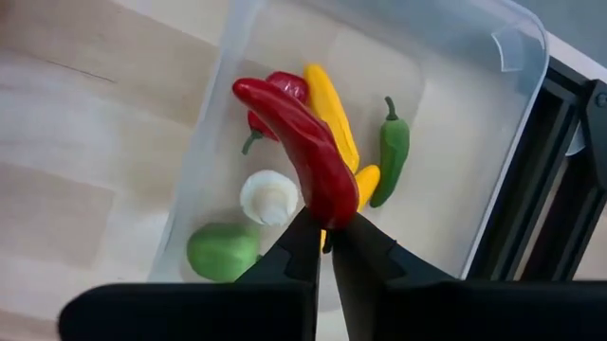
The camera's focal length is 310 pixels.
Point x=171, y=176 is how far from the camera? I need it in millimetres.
~162 mm.
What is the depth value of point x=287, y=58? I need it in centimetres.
~16.8 cm.
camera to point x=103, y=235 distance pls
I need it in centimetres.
~15.8 cm.
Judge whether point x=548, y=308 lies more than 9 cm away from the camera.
No.
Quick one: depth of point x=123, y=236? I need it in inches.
~6.3 in.
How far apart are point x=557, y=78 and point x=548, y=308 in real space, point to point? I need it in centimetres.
~22.5 cm.
